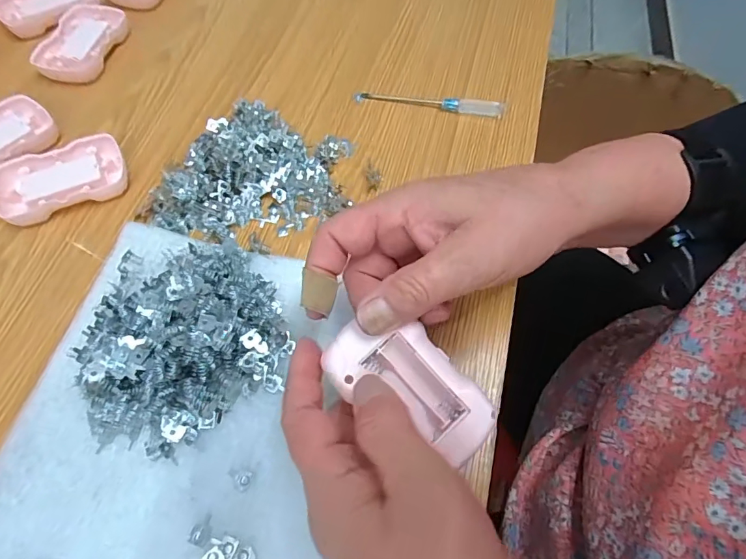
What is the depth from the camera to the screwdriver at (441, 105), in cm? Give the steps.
Opposite edges: (356, 94), (503, 112)
Physical size across the view ≈ 12.6 cm
Size in pixels = sqrt((503 - 356)^2 + (112 - 94)^2) = 148 px
Focal length ≈ 440 px
Depth = focal length * physical size / size in pixels = 440 * 12.6 / 148 = 37.5 cm
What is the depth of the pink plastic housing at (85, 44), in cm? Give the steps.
Opposite edges: (114, 7), (52, 79)
Physical size across the view ≈ 8.6 cm
Size in pixels = sqrt((114 - 52)^2 + (79 - 7)^2) = 95 px
Depth = focal length * physical size / size in pixels = 440 * 8.6 / 95 = 39.8 cm
